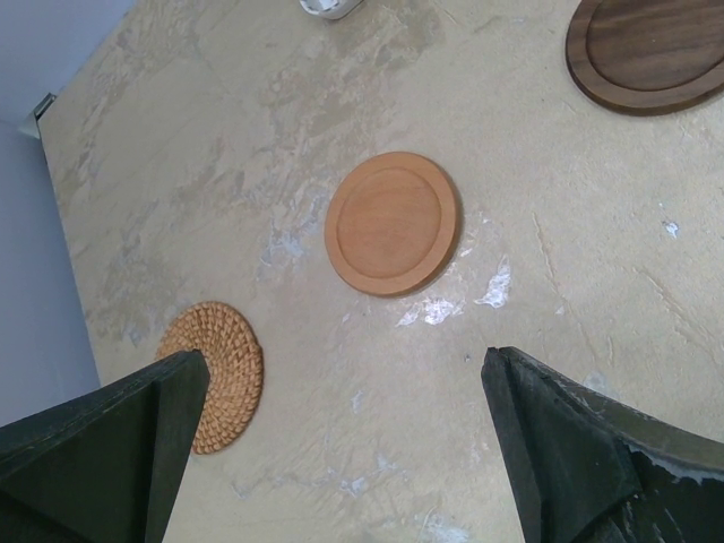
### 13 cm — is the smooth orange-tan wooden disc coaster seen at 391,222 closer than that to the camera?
No

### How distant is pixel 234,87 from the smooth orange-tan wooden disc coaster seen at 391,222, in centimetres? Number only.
19.9

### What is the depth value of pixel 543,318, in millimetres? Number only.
249

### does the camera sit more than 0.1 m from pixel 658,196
Yes

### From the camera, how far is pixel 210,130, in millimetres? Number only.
402

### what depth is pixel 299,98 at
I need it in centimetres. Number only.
36.0

